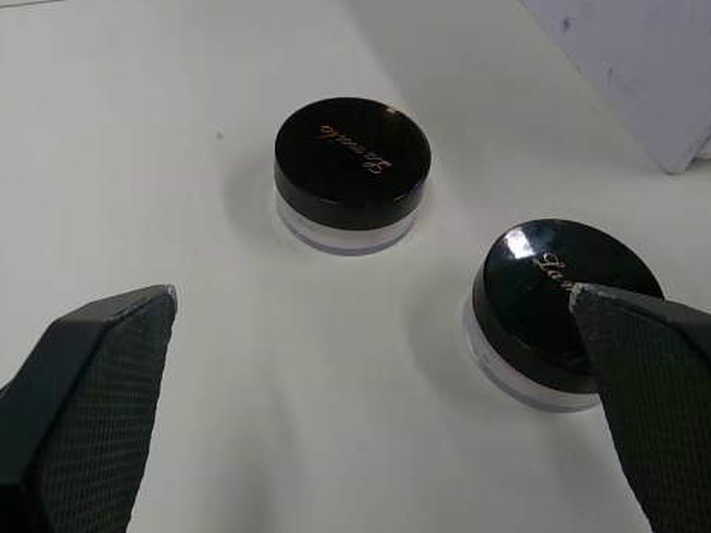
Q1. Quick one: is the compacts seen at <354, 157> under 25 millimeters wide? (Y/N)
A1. N

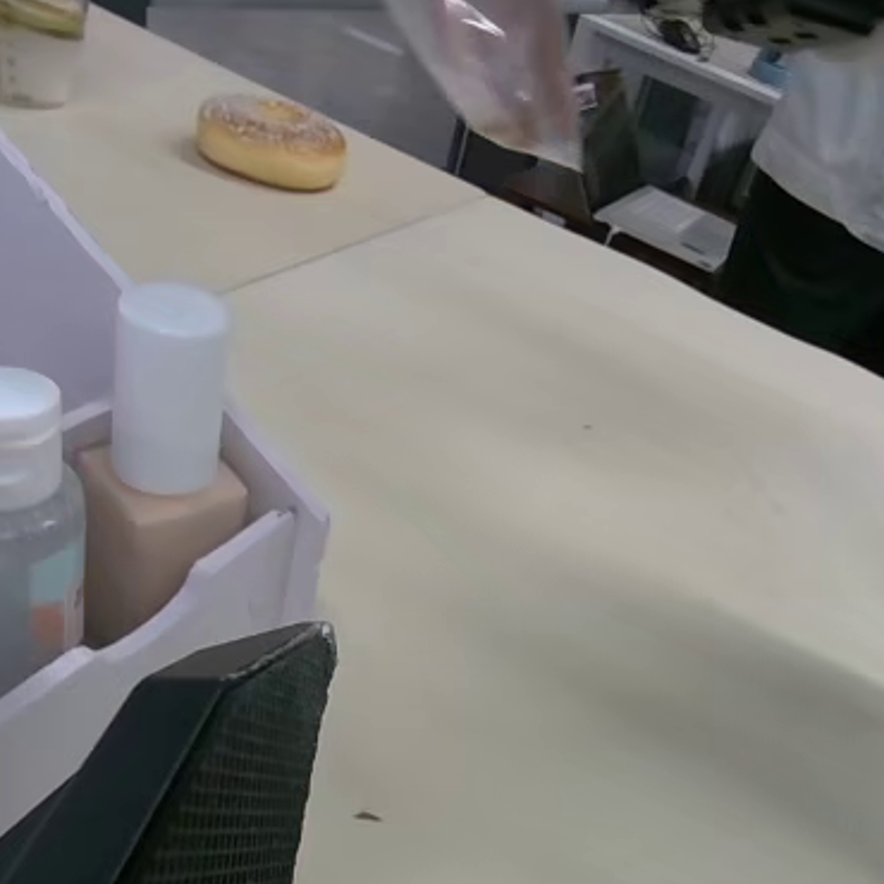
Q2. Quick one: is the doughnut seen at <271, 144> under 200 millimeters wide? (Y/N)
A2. Y

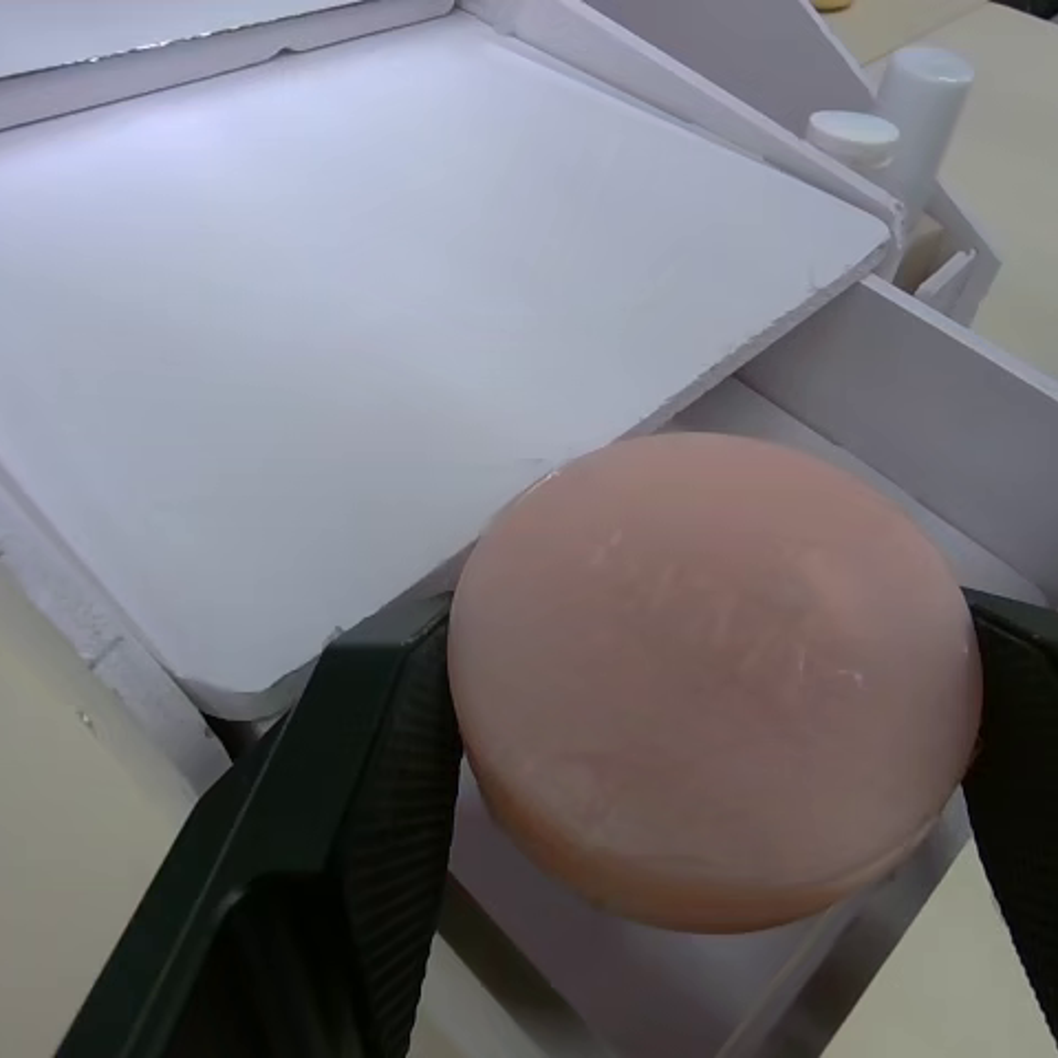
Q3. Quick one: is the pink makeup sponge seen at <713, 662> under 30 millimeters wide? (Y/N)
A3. N

